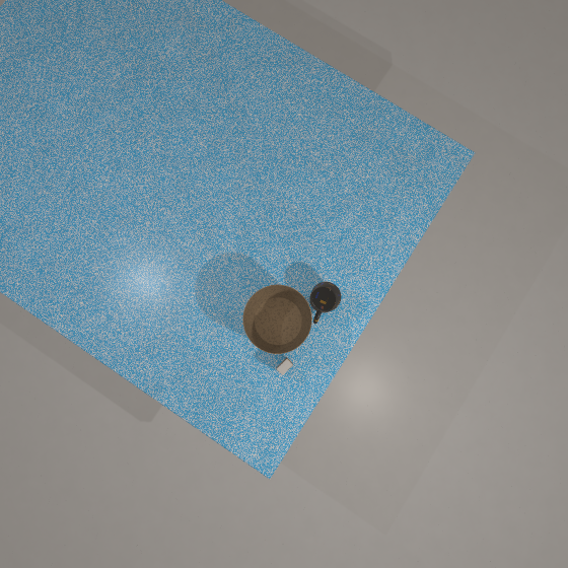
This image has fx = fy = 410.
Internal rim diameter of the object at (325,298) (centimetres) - 6.6 cm
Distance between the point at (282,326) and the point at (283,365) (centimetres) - 11.2 cm
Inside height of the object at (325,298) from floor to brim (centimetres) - 7.3 cm
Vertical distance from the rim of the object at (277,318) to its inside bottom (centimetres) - 11.5 cm
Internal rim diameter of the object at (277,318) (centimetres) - 15.0 cm
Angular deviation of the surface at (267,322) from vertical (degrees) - 90 deg
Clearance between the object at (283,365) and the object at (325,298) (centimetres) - 10.3 cm
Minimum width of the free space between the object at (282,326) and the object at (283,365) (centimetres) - 1.7 cm
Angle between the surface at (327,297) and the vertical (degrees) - 90 deg
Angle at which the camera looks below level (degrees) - 83 deg
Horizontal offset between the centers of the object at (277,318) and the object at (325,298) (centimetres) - 12.4 cm
